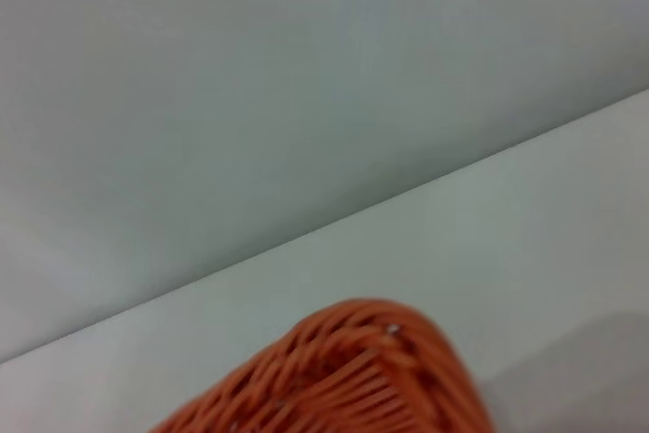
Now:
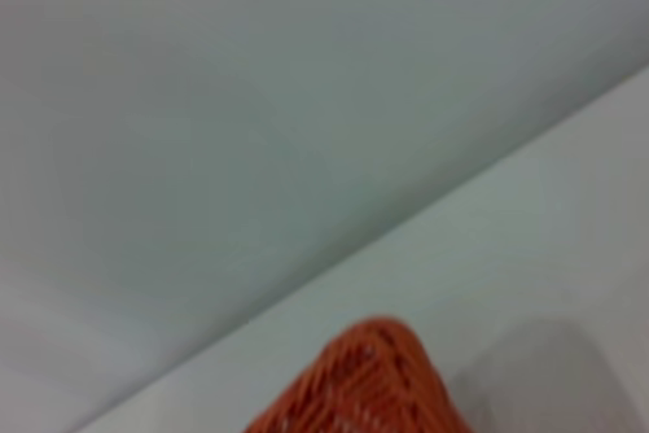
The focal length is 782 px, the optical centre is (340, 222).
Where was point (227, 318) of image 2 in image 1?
[215, 255]
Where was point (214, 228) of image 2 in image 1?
[218, 158]
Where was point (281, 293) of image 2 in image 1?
[281, 237]
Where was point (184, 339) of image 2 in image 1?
[163, 271]
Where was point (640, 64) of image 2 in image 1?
out of view
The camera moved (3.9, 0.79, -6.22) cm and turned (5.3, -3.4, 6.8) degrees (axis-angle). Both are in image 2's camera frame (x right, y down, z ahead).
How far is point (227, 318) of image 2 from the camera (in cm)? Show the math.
Same point in image 1: (215, 255)
Lens distortion: small
Without the rotation = (215, 255) rotated by (-5.3, 3.4, -6.8) degrees = (270, 339)
Parallax in x = 270 - 227 = 43 px
Pixels from centre = 270 - 340 = -70 px
Depth = (focal length · move right - pixels from centre · move ahead) / parallax = (782 · 3.9 - (-70) · (-6.22)) / 43 = (3049.8 - 435.4) / 43 = 2614.4 / 43 = 60.8 cm
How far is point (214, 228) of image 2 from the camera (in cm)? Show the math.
Same point in image 1: (218, 158)
Lens distortion: small
Without the rotation = (218, 158) rotated by (-5.3, 3.4, -6.8) degrees = (263, 243)
Parallax in x = 263 - 214 = 49 px
Pixels from centre = 263 - 340 = -77 px
Depth = (focal length · move right - pixels from centre · move ahead) / parallax = (782 · 3.9 - (-77) · (-6.22)) / 49 = (3049.8 - 478.94) / 49 = 2570.86 / 49 = 52.5 cm
